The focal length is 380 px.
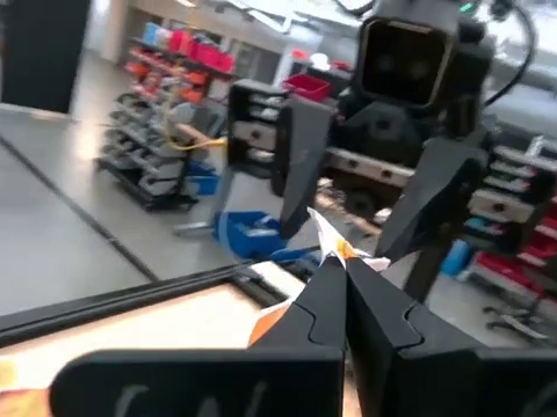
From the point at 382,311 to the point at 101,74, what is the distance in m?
6.545

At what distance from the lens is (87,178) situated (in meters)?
3.427

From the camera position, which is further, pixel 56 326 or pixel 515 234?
pixel 56 326

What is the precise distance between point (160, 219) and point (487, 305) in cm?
327.0

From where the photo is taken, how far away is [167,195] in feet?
10.916

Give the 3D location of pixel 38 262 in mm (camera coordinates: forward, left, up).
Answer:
(2133, 1291, -293)

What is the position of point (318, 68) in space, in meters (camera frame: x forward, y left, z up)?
(5.349, -0.582, 1.999)

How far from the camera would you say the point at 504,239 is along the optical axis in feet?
0.650

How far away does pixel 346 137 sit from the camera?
213mm

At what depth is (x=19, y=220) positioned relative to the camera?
245.4 cm

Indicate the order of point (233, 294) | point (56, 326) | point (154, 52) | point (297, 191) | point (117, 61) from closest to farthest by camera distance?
point (297, 191) < point (56, 326) < point (233, 294) < point (154, 52) < point (117, 61)

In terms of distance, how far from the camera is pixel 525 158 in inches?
6.99

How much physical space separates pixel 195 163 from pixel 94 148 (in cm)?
150.1

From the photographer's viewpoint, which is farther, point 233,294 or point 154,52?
point 154,52

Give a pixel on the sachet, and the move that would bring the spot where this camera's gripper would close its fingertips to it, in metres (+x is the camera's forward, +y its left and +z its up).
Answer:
(335, 246), offset (0.001, 0.003, 0.009)

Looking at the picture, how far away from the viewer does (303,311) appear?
2.82 inches

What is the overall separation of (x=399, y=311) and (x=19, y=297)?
2191 mm

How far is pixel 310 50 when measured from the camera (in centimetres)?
542.5
